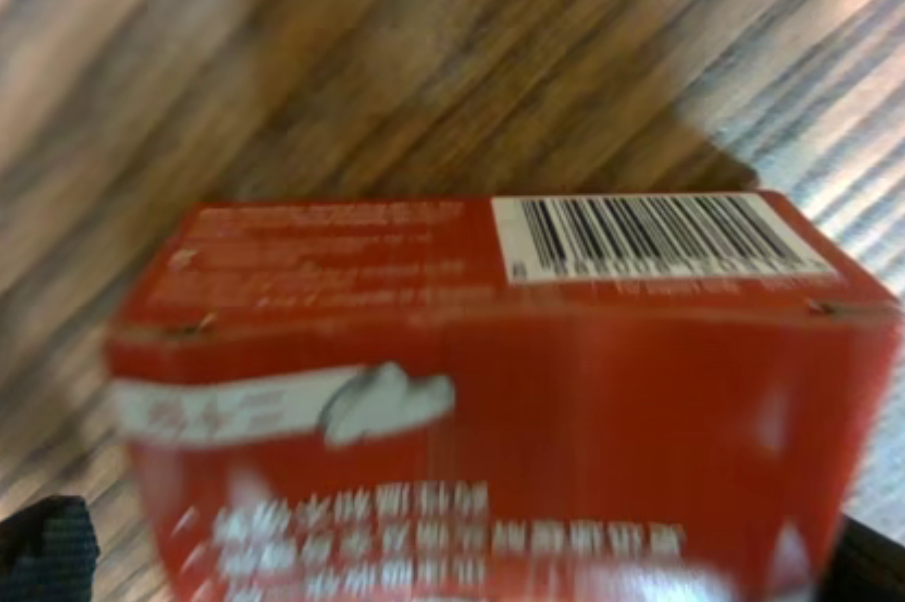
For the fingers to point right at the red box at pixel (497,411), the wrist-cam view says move up.
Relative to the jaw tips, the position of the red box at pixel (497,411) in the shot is higher.
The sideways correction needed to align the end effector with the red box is 0.7 centimetres right.
